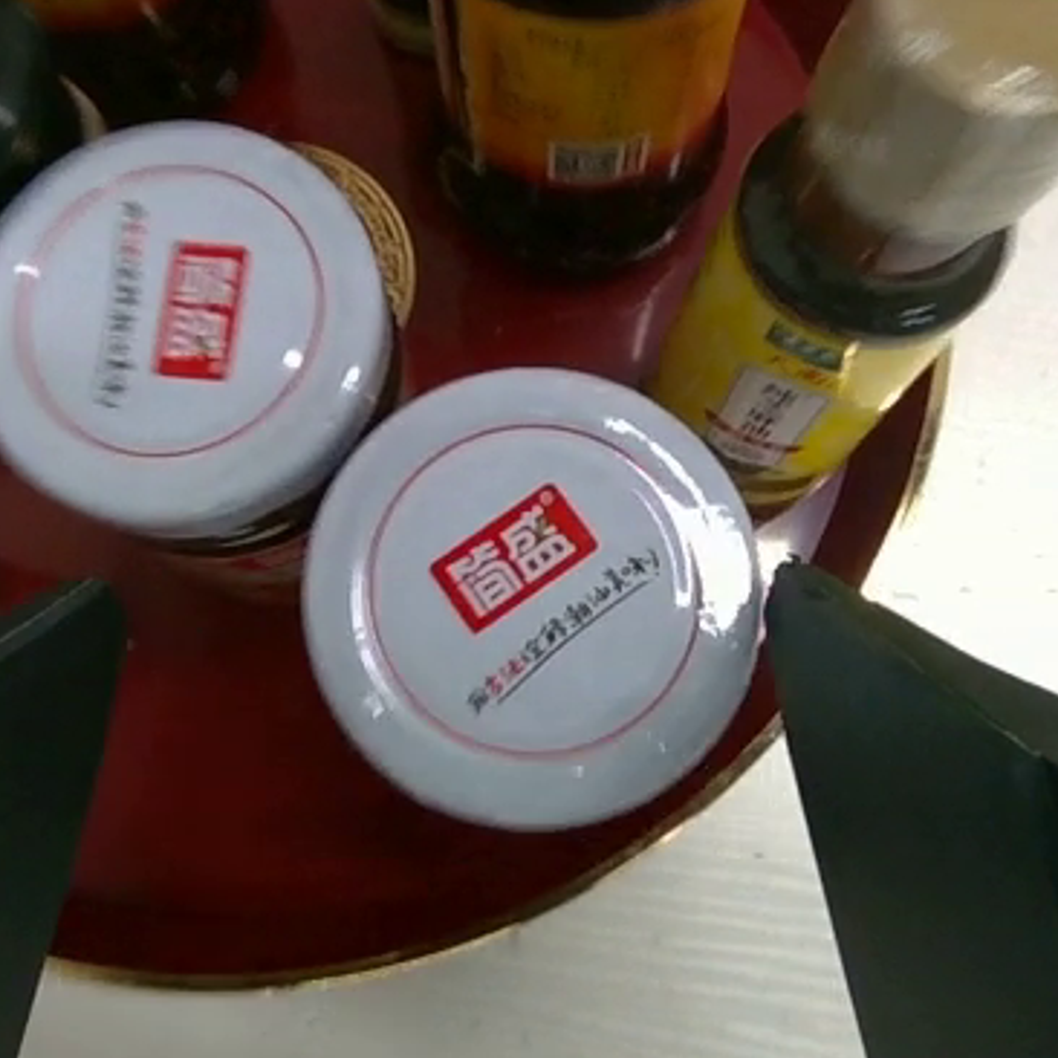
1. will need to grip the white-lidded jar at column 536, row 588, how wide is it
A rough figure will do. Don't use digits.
Six centimetres
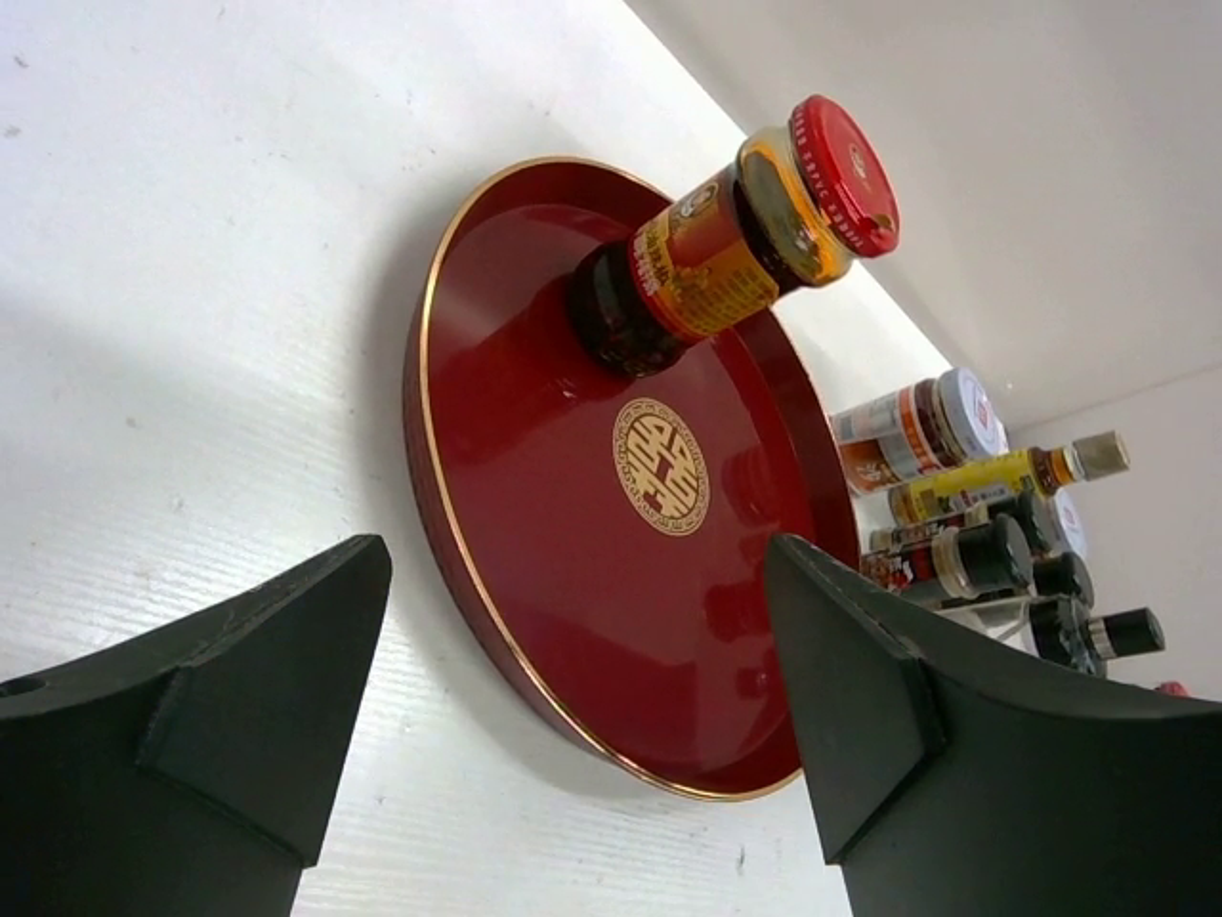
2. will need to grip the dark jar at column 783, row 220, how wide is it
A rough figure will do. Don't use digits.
Six centimetres
